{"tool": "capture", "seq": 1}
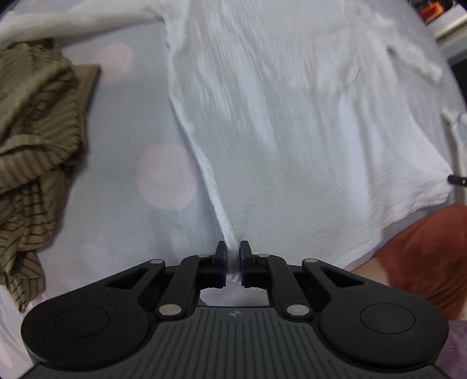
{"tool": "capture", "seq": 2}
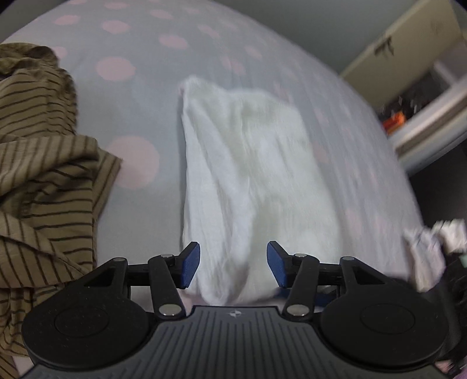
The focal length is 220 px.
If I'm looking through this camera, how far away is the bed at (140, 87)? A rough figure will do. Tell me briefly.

0.26 meters from the camera.

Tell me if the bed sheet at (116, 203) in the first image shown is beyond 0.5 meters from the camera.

No.

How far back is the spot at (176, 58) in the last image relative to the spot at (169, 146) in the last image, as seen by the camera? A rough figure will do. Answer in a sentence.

It's 0.09 meters farther away.

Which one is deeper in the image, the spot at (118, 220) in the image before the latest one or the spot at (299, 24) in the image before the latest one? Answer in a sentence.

I think the spot at (299, 24) in the image before the latest one.

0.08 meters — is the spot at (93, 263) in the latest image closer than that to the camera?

No.

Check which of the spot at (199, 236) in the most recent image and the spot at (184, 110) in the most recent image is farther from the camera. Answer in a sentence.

The spot at (184, 110) in the most recent image lies farther out.

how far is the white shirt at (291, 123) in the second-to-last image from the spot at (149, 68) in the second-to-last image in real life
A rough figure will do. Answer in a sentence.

My estimate is 0.18 meters.

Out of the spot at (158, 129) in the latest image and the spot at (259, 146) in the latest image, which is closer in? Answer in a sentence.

The closer one is the spot at (158, 129) in the latest image.

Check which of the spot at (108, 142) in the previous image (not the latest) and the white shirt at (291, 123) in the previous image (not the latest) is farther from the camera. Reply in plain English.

The white shirt at (291, 123) in the previous image (not the latest).

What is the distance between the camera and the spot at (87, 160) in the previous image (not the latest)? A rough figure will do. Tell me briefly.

About 0.19 meters.

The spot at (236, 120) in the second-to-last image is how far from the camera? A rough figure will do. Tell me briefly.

Looks like 0.23 meters.

